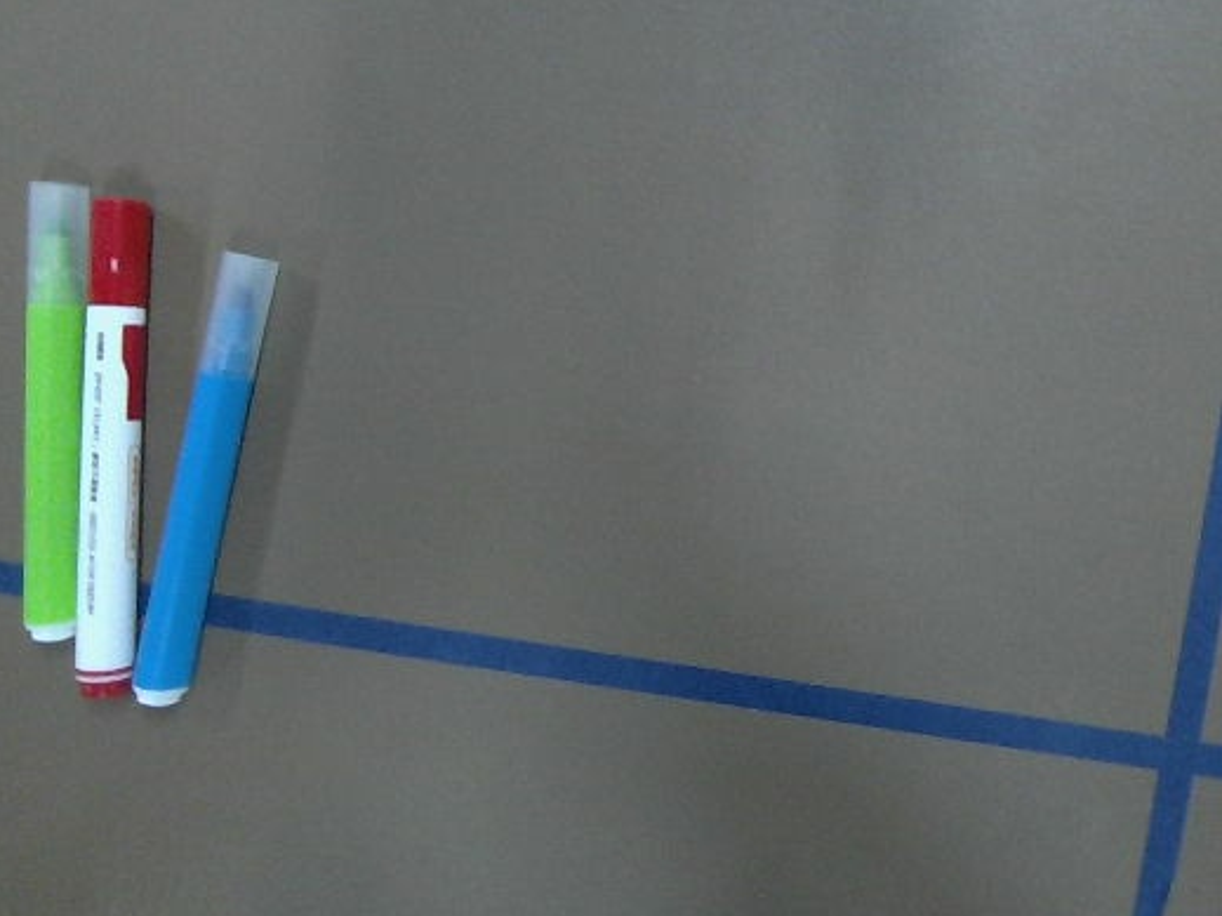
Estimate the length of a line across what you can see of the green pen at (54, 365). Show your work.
True size ≈ 13.3 cm
Edge pixels: (48, 641), (59, 182)
Size in pixels = √((59 - 48)² + (641 - 182)²) = 459 px
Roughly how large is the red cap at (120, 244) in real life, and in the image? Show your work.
True size ≈ 3.0 cm
Edge pixels: (119, 304), (122, 198)
Size in pixels = √((122 - 119)² + (304 - 198)²) = 106 px
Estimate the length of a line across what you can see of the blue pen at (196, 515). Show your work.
True size ≈ 13.1 cm
Edge pixels: (157, 704), (250, 257)
Size in pixels = √((250 - 157)² + (704 - 257)²) = 457 px
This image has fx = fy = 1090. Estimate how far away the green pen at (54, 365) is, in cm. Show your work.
Depth = focal length × true size / size in pixels = 1090 × 13.3 / 459 = 31.6 cm
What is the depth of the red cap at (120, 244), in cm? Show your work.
Depth = focal length × true size / size in pixels = 1090 × 3.0 / 106 = 30.8 cm
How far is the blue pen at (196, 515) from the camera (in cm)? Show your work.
Depth = focal length × true size / size in pixels = 1090 × 13.1 / 457 = 31.2 cm
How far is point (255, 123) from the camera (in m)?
0.319
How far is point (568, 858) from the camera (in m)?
0.319
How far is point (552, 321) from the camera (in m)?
0.316
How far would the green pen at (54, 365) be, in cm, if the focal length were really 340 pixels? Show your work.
Depth = focal length × true size / size in pixels = 340 × 13.3 / 459 = 9.9 cm
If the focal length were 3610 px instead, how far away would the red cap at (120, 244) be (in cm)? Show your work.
Depth = focal length × true size / size in pixels = 3610 × 3.0 / 106 = 102.2 cm
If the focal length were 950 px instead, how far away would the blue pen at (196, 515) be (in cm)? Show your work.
Depth = focal length × true size / size in pixels = 950 × 13.1 / 457 = 27.2 cm
